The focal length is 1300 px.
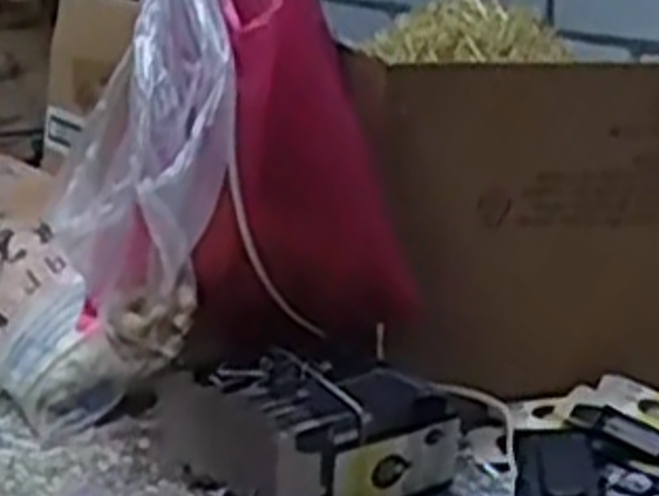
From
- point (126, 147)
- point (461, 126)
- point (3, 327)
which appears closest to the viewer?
point (126, 147)

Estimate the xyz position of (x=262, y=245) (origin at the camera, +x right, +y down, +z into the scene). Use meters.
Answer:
(-0.040, -0.001, 0.792)

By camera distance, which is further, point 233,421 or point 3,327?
point 3,327

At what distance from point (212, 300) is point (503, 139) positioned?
21.2 centimetres

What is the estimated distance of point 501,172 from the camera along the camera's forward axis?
856 mm

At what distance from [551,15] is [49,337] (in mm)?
2038

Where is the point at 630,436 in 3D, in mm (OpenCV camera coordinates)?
(195, 122, 841)

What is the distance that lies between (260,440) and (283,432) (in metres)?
0.02

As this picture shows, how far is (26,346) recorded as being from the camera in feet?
3.03

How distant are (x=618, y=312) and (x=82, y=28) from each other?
596mm

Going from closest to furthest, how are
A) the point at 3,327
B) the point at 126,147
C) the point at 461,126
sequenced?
1. the point at 126,147
2. the point at 461,126
3. the point at 3,327

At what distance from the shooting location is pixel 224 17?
747 millimetres

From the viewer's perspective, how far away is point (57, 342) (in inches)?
35.70

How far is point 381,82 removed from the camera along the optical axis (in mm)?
831

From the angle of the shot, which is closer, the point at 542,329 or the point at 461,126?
the point at 461,126

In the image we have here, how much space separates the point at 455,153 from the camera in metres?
0.85

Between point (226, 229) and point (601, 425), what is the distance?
0.28 meters

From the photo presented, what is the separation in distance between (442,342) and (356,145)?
206mm

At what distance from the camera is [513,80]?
802mm

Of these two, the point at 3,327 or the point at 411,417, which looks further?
the point at 3,327

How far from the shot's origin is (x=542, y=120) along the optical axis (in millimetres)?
832

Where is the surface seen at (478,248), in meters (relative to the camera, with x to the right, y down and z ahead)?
(0.103, 0.000, 0.902)

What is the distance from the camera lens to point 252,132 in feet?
2.54
